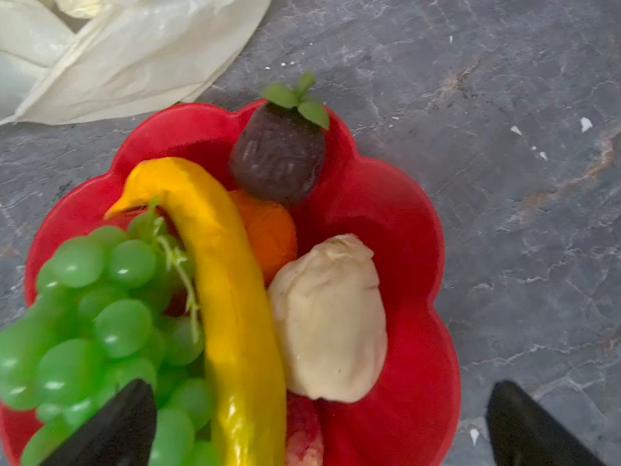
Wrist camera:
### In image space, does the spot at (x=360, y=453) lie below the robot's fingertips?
yes

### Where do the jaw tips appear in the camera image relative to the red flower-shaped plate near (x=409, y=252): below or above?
below

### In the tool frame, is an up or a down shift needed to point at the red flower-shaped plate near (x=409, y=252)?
down

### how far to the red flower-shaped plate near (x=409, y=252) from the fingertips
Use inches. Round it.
5

